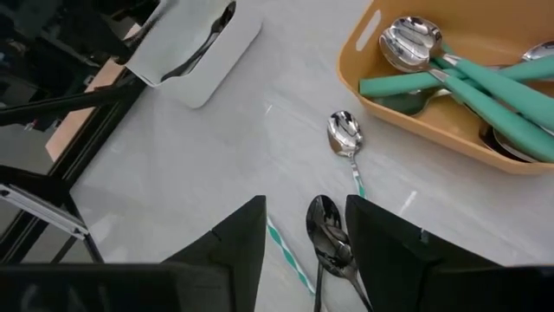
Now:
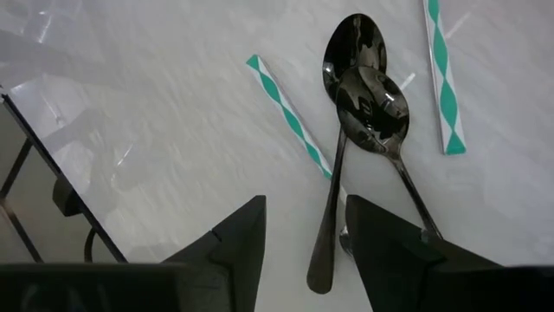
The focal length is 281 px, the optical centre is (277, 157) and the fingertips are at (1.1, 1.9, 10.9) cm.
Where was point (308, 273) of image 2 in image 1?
out of view
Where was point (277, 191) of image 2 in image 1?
[281, 306]
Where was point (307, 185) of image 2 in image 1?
[301, 302]
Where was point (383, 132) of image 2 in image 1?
[343, 264]
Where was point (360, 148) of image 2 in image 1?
[332, 275]
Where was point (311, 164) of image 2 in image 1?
[301, 286]
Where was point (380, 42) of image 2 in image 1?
[336, 211]
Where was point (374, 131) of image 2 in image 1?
[336, 263]
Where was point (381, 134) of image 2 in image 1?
[339, 265]
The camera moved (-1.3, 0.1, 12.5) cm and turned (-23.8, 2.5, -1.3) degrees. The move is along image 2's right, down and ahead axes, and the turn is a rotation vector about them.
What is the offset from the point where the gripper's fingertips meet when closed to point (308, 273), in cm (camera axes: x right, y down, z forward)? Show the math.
In image 1: out of view, so can't triangulate
Depth by eye ≈ 18.9 cm
Right of the camera = (x - centre x) · depth / focal length = (308 - 277) · 18.9 / 281 = 2.1 cm
Down from the camera = (y - centre y) · depth / focal length = (273 - 157) · 18.9 / 281 = 7.8 cm
From the fingertips = (right, down, depth) - fingertips = (2.1, 7.8, 18.9) - (1.1, 1.9, 10.9) = (1.0, 5.9, 8.0) cm
Between the fingers? no
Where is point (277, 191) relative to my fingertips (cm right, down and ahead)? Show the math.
In image 1: (281, 306)
Lens distortion: small, but the parallax is too slight for a reliable depth
Depth by eye ≈ 20.3 cm
Right of the camera = (x - centre x) · depth / focal length = (277 - 277) · 20.3 / 281 = 0.0 cm
Down from the camera = (y - centre y) · depth / focal length = (191 - 157) · 20.3 / 281 = 2.5 cm
From the fingertips = (right, down, depth) - fingertips = (0.0, 2.5, 20.3) - (1.1, 1.9, 10.9) = (-1.1, 0.6, 9.4) cm
Between the fingers? no
